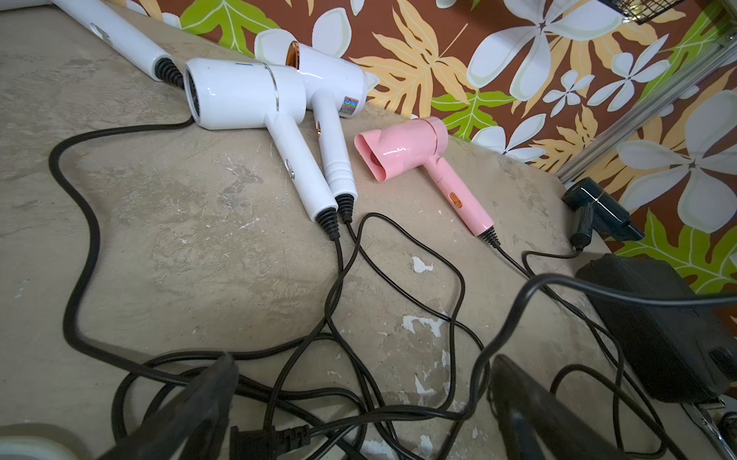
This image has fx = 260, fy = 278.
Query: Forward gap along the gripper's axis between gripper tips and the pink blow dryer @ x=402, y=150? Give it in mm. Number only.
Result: 289
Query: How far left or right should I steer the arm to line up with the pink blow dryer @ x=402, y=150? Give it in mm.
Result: right: 48
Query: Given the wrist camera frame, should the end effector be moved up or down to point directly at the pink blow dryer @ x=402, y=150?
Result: up
